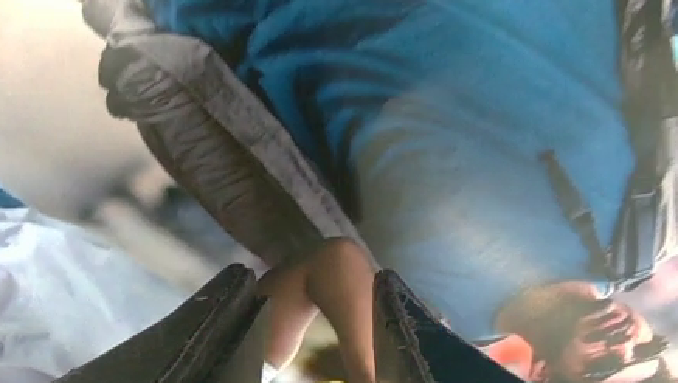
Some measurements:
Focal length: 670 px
1. how far away is point [92, 205] from the camera in this shot
Tell me briefly.
The depth is 14.8 cm.
2. What's the distance from my viewpoint to point [371, 129]? Tell me briefly.
Roughly 14.4 cm from the viewpoint.
3. How far is point [520, 313] from me, looking through this camera? Tell me briefly.
18.1 cm.
